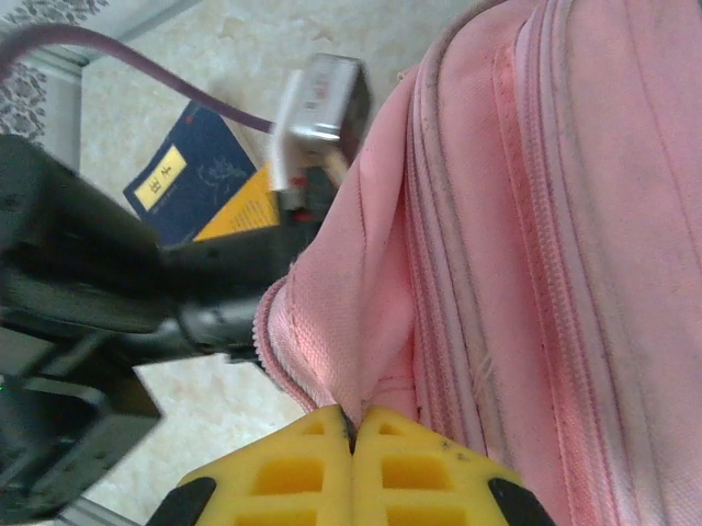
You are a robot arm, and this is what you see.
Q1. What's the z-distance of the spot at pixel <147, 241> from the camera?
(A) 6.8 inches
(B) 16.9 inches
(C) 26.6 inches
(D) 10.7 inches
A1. A

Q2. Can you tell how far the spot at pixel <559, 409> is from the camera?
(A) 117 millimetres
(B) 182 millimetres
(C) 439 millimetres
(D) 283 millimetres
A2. A

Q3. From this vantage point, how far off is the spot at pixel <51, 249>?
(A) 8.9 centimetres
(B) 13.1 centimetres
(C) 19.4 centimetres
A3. B

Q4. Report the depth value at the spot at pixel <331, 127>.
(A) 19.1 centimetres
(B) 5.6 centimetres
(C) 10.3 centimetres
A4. A

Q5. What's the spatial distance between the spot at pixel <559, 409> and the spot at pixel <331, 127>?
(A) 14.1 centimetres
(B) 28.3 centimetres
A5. A

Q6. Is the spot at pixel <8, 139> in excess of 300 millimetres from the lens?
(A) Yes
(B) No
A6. B

